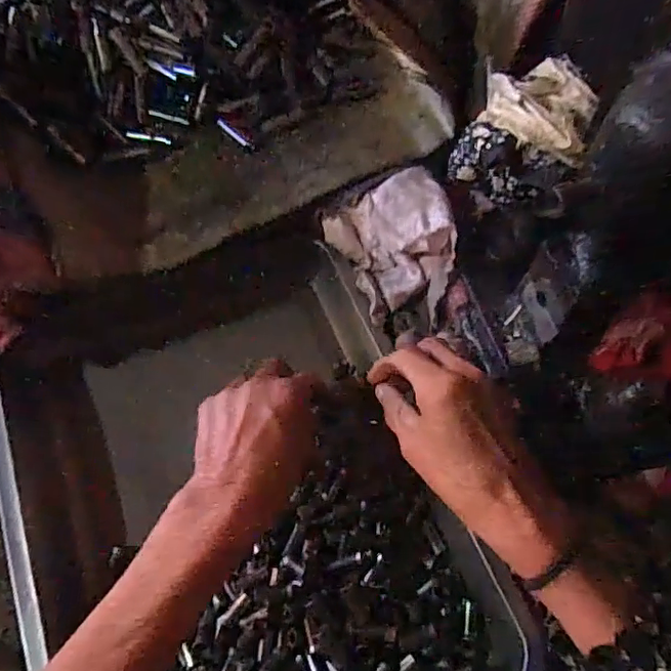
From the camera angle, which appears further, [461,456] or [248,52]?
[248,52]

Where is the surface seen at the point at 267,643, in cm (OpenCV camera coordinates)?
(-4.2, 19.4, 34.8)

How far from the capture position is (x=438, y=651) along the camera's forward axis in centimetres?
34.2

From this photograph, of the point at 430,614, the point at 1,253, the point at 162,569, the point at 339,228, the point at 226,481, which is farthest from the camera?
the point at 339,228

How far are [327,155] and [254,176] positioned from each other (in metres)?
0.06

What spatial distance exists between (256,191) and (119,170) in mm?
110

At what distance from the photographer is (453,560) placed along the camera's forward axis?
14.96 inches

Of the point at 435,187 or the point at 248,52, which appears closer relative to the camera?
the point at 435,187

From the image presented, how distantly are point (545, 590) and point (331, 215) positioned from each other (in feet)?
1.01

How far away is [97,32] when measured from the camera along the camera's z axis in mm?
470

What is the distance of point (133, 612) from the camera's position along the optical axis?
0.850 feet

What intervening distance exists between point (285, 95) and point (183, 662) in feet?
1.41

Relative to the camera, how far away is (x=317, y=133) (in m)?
0.48

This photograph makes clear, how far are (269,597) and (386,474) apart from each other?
0.385ft

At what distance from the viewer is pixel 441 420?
12.02 inches

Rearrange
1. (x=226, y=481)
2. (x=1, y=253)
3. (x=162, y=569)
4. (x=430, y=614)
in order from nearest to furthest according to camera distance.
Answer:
(x=162, y=569)
(x=226, y=481)
(x=430, y=614)
(x=1, y=253)

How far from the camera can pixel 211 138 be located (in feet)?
1.58

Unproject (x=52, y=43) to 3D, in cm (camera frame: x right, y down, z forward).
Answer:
(-21.7, -22.4, 46.7)

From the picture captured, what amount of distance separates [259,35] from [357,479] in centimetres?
36.9

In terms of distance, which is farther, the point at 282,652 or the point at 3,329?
the point at 3,329

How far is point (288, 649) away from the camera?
0.34 meters

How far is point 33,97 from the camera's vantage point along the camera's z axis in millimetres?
467

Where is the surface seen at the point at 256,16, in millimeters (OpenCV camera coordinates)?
(-64, -260, 491)
